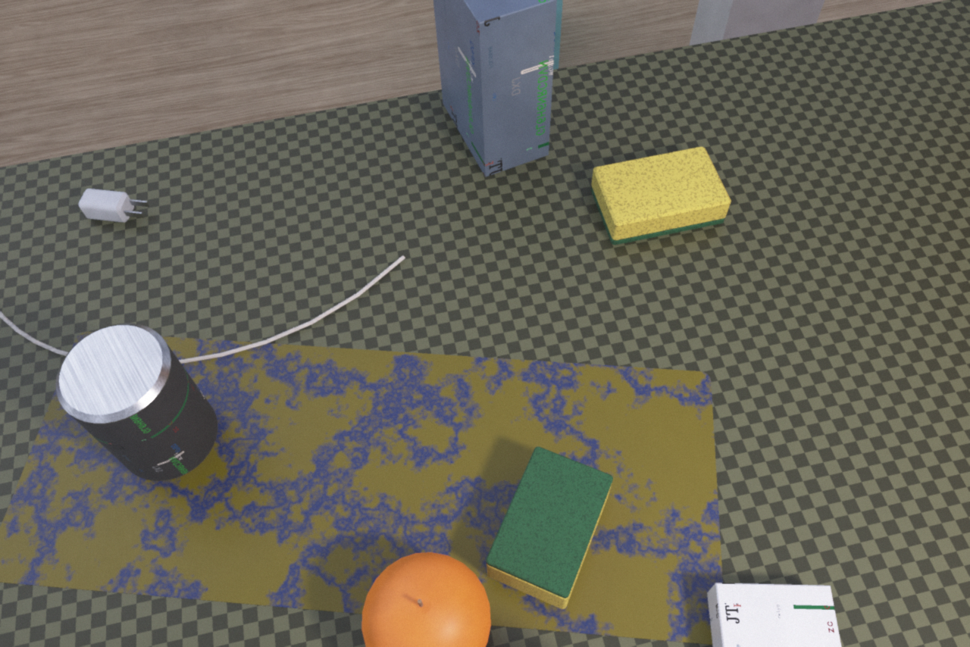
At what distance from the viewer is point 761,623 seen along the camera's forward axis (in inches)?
20.52

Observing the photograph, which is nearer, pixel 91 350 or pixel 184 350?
pixel 91 350

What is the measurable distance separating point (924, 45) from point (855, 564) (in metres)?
0.552

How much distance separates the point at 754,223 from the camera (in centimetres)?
72.2

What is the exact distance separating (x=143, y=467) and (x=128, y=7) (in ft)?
6.639

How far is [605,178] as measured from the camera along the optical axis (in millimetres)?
715

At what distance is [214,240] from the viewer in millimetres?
729

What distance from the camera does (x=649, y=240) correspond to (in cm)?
71.6

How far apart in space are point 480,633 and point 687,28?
194.6 centimetres

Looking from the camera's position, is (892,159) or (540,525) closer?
(540,525)

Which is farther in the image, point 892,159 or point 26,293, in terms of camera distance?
point 892,159

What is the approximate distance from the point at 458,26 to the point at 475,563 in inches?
16.40

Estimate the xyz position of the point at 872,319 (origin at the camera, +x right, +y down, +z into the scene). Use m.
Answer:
(0.313, -0.003, 0.669)

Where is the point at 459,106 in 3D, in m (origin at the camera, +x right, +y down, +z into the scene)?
(-0.023, -0.198, 0.753)

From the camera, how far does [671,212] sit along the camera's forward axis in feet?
2.278

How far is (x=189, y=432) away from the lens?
0.582 meters

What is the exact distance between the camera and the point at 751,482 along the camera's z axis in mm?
600
